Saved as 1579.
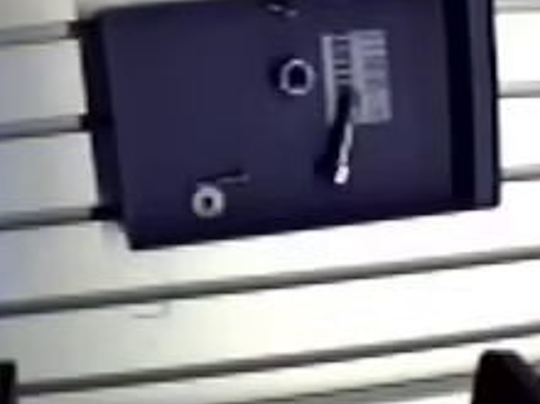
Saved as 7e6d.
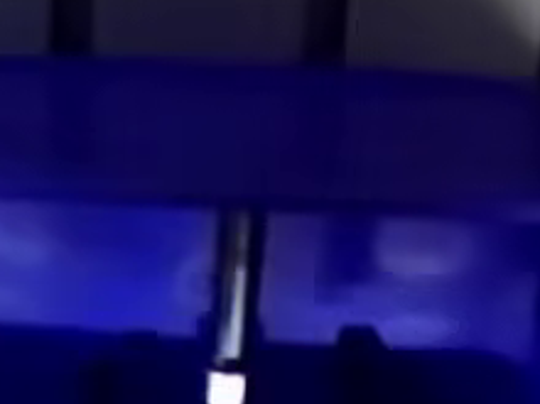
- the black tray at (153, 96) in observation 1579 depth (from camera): 0.489 metres
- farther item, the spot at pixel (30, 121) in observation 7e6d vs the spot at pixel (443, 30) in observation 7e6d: the spot at pixel (443, 30) in observation 7e6d
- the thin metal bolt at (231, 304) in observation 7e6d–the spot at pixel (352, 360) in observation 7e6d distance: 0.037 metres
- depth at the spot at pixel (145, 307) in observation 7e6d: 0.203 metres
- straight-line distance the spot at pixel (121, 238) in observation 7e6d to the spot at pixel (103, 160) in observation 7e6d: 0.075 metres
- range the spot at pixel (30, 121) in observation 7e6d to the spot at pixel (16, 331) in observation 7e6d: 0.081 metres
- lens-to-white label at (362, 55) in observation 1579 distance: 0.509 metres
